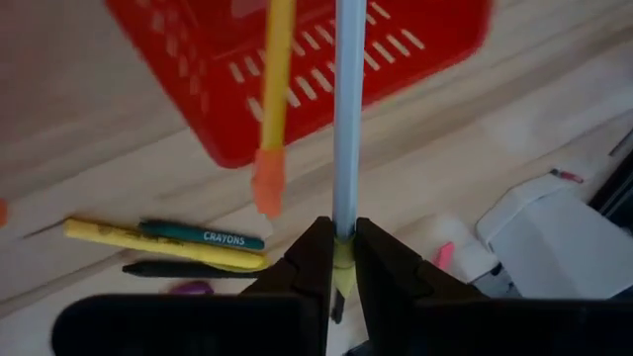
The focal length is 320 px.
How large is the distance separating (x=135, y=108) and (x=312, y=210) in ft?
0.466

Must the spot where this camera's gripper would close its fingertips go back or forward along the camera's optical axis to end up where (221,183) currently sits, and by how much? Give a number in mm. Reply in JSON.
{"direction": "forward", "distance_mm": 82}

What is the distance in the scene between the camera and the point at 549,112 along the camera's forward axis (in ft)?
1.011

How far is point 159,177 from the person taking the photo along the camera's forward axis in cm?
17.0

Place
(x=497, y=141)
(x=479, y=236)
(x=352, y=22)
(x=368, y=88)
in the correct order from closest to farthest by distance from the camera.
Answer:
(x=352, y=22)
(x=368, y=88)
(x=497, y=141)
(x=479, y=236)

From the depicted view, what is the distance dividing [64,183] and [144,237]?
5.1cm

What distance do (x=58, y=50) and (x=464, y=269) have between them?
58.3 cm

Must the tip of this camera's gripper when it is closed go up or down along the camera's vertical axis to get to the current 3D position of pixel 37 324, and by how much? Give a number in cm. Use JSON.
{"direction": "down", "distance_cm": 7.3}

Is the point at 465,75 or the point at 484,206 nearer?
the point at 465,75

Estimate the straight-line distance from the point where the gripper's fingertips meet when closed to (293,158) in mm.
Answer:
103

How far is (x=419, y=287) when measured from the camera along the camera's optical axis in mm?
63

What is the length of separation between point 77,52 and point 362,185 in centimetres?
19.2

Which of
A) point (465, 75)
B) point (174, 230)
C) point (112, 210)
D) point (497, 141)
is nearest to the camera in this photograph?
point (112, 210)

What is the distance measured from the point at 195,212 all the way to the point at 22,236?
0.083 m

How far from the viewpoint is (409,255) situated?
77 millimetres

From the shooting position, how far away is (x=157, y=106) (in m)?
0.145

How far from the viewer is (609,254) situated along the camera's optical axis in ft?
1.050

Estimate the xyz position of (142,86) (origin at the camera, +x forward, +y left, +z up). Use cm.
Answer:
(13.7, 7.6, 4.1)

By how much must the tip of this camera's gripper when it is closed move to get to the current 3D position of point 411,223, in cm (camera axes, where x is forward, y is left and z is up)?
(23.1, -8.9, -2.7)

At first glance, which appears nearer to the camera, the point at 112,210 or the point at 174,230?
the point at 112,210

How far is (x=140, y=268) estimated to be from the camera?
0.667ft

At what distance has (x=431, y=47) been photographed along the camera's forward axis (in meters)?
0.110

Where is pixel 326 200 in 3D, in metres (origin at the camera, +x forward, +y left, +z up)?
(0.248, -0.006, -0.015)

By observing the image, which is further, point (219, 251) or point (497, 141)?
point (497, 141)

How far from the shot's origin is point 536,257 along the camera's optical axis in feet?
1.173

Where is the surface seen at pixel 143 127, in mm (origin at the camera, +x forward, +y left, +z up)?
(149, 82, 25)

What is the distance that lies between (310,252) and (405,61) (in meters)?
0.073
